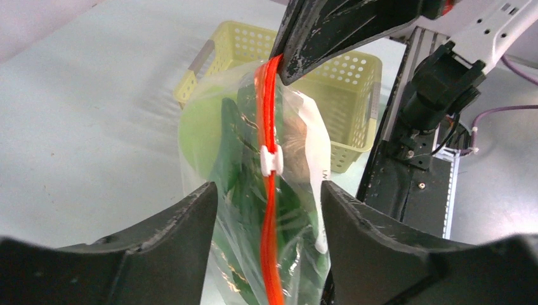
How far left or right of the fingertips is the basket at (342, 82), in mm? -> Close to 142 mm right.
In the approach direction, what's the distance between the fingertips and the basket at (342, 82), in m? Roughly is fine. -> About 0.36 m, forward only.
